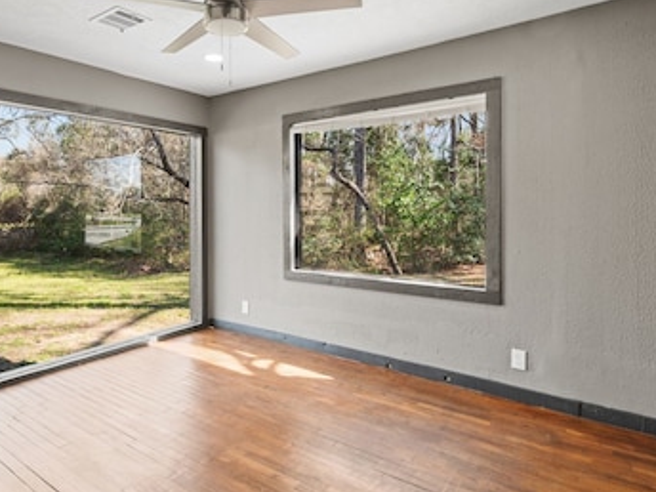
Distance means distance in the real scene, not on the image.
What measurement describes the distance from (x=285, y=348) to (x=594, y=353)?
90.3 inches

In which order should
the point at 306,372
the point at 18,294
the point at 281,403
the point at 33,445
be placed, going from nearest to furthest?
the point at 33,445 < the point at 281,403 < the point at 306,372 < the point at 18,294

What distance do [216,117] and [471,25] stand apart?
2.57m

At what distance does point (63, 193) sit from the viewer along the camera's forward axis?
4.34m

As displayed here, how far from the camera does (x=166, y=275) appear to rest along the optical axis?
5.04 metres

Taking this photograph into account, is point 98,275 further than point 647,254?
Yes

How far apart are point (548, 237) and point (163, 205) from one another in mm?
3769

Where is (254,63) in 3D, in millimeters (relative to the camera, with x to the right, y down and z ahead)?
(-611, -1466, 3560)

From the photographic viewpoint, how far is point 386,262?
394 cm

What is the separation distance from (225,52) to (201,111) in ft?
4.41

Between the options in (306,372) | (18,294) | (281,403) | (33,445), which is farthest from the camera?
(18,294)

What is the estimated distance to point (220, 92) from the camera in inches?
174

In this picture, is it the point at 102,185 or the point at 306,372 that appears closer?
the point at 306,372

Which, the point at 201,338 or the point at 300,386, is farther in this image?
the point at 201,338

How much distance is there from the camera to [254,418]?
2.77 metres

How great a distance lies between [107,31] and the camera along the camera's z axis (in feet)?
9.08

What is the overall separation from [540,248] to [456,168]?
834mm

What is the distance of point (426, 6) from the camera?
2.69 meters

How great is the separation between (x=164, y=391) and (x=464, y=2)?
10.1 feet

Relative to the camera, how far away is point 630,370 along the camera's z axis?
283 centimetres

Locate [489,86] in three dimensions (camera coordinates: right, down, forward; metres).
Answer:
(1.04, -1.07, 3.15)

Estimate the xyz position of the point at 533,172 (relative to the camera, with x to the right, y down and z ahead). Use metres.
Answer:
(1.26, -0.48, 3.05)

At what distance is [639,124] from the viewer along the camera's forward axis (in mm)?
2730
